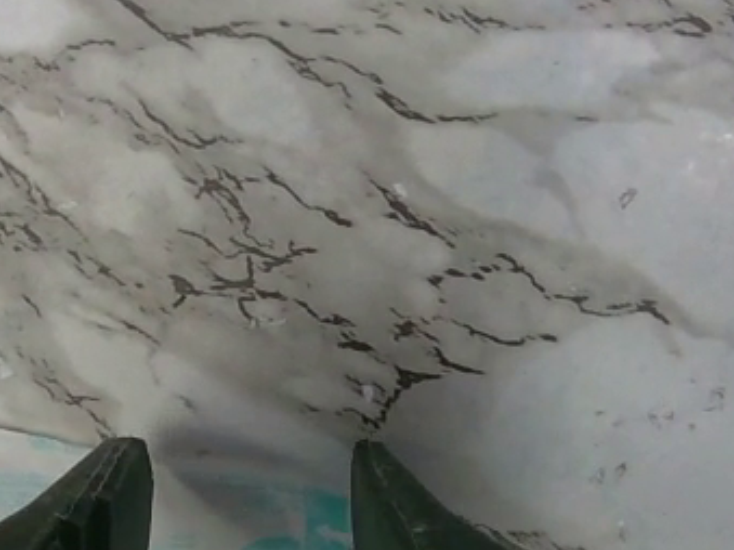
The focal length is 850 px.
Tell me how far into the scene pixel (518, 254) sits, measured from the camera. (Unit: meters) 0.138 meters.
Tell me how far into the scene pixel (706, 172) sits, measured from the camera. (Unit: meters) 0.132 meters.
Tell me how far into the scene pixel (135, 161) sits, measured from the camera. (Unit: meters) 0.141 meters.
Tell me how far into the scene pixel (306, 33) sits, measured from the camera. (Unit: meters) 0.133 meters.
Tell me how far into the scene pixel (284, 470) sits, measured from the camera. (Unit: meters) 0.153 meters.
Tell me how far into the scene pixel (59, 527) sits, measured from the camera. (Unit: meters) 0.095 meters.
